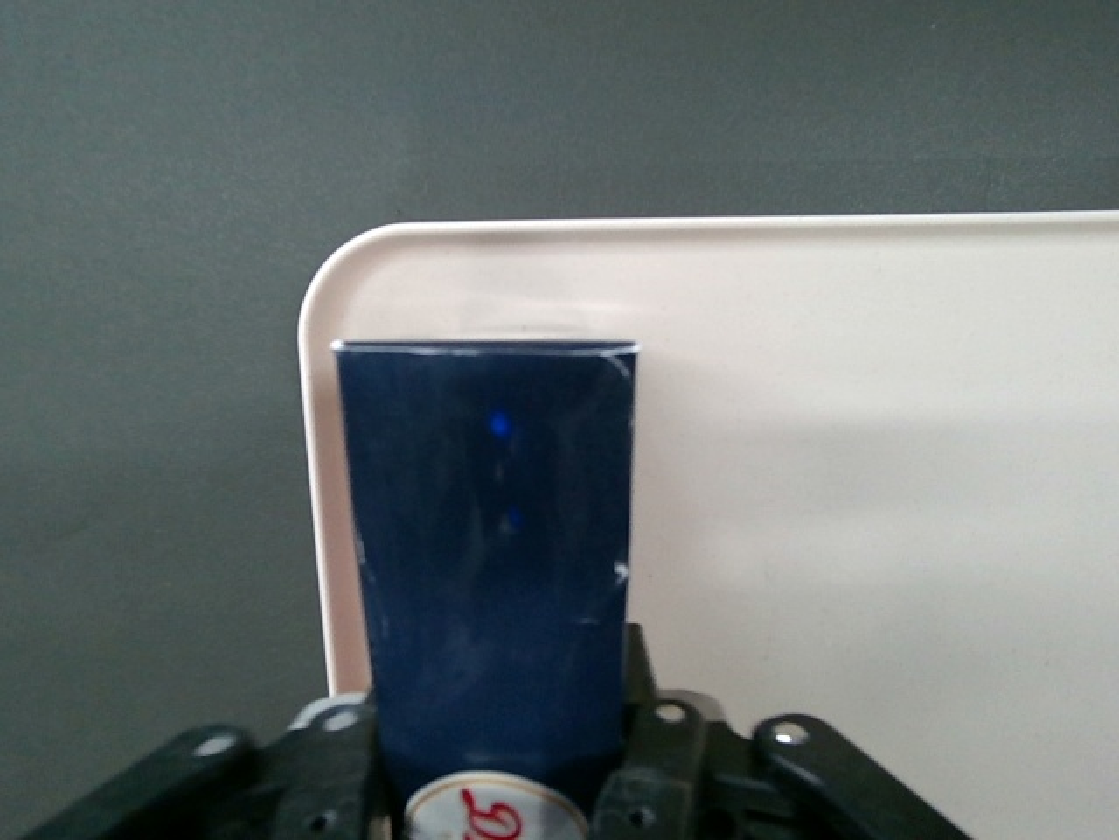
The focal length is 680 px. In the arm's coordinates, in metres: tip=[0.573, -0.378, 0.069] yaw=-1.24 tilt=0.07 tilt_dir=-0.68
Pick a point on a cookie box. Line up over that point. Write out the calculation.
Cookie box: pixel (490, 560)
Spot straight below the gripper: (514, 646)
Offset right in the picture ≈ -0.001 m
Offset up in the picture ≈ 0.043 m
Picture right, in the arm's axes = (cos(yaw), sin(yaw)) = (cos(-1.24), sin(-1.24)) = (0.325, -0.946)
Picture up, in the arm's axes = (-sin(yaw), cos(yaw)) = (0.946, 0.325)
Move = offset right × picture right + offset up × picture up = -0.001 × (0.325, -0.946) + 0.043 × (0.946, 0.325) = (0.040, 0.015) m
Target = tip + move = (0.573, -0.378) + (0.040, 0.015) = (0.613, -0.363) m
Length of the move = √(0.040² + 0.015²) = 0.043 m
Lined up to begin with (within 0.02 m)? 0.043 ≥ 0.02, so no
